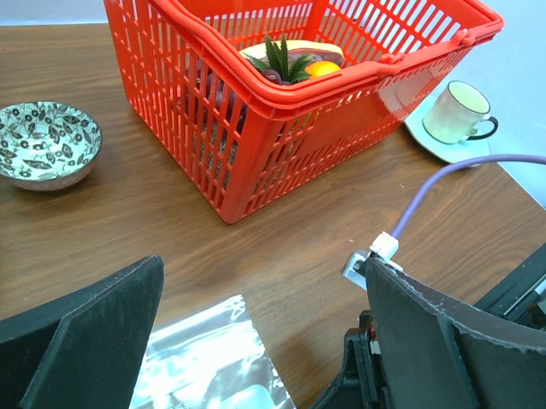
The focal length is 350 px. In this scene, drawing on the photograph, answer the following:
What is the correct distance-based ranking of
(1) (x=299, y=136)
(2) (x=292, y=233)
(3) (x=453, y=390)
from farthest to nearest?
1. (2) (x=292, y=233)
2. (1) (x=299, y=136)
3. (3) (x=453, y=390)

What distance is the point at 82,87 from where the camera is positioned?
514 mm

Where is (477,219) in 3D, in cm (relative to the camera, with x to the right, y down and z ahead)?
(35.2, 2.6, 58.5)

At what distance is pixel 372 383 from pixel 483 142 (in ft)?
2.048

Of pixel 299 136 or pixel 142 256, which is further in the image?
pixel 142 256

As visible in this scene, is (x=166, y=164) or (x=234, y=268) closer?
(x=234, y=268)

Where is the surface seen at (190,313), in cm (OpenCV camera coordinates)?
(-8.8, 11.7, 37.3)

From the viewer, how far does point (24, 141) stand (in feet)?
1.361

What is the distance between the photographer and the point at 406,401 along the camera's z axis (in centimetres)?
9.8

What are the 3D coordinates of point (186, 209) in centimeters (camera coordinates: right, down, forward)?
(-10.9, 0.7, 44.4)

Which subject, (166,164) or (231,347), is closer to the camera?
(231,347)

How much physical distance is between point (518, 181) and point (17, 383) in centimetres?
87.9

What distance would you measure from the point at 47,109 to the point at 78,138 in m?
0.044

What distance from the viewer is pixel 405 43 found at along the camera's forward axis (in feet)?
1.897

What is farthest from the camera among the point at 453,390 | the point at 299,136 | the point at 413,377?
the point at 299,136

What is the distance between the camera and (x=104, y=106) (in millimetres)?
504

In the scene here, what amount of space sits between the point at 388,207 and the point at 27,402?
527mm

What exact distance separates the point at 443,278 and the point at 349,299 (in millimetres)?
161

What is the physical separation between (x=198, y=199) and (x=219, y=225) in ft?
0.153

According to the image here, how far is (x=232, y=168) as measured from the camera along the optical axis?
345mm

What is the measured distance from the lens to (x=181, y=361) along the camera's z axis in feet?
1.130

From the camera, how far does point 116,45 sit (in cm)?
41.1

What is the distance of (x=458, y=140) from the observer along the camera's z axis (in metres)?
0.669
